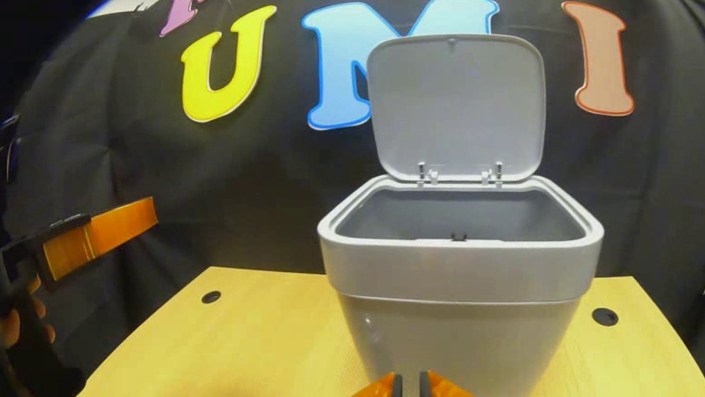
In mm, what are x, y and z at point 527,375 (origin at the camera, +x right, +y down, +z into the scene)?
(142, 163, 166)

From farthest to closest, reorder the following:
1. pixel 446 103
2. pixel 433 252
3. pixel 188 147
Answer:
pixel 188 147 > pixel 446 103 > pixel 433 252

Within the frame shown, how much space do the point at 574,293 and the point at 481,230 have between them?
20.4 cm

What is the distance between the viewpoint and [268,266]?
70.8 cm

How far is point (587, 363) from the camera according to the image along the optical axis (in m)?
0.25

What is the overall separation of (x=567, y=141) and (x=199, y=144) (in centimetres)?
78.4

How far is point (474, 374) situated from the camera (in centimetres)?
18.1

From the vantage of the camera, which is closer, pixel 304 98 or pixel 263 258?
pixel 304 98

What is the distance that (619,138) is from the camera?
1.249 feet

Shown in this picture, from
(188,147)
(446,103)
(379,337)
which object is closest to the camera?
(379,337)

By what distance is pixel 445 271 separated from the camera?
6.31 inches

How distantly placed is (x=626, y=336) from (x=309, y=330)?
57.5cm

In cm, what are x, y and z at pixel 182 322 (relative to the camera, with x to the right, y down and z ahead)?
(-41.3, 28.8, 53.2)

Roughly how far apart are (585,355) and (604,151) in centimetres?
43.0

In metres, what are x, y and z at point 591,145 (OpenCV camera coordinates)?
(0.434, -0.144, 0.407)

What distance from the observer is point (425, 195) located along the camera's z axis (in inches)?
13.45

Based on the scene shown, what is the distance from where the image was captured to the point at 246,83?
54.9cm

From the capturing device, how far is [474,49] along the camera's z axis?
0.26m

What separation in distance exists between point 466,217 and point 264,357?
411 millimetres

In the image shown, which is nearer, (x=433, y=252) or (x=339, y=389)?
(x=433, y=252)

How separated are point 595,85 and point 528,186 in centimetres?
34.7

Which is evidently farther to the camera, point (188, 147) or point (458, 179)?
point (188, 147)

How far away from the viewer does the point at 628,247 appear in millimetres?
422
